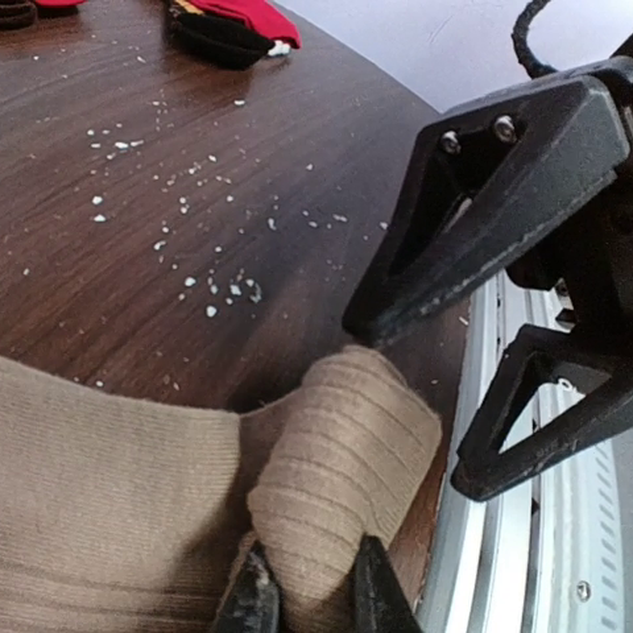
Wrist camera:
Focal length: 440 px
Query: If a robot sorting these two by position mixed up its rule and ordered them left-to-right instead of right-to-left, which comes first, the plain tan ribbed fabric sock at (x=49, y=504) or the red sock at (x=274, y=23)?
Result: the plain tan ribbed fabric sock
Query: When the wrist drifts right in the image from above the plain tan ribbed fabric sock at (x=49, y=504), is it going away from or toward the red sock at (x=274, y=23)?
Result: toward
Query: If y counts upward from the bottom of the image, does max(y of the red sock at (x=274, y=23), y of the plain tan ribbed fabric sock at (x=49, y=504)) equal the y of the red sock at (x=274, y=23)?
Result: yes
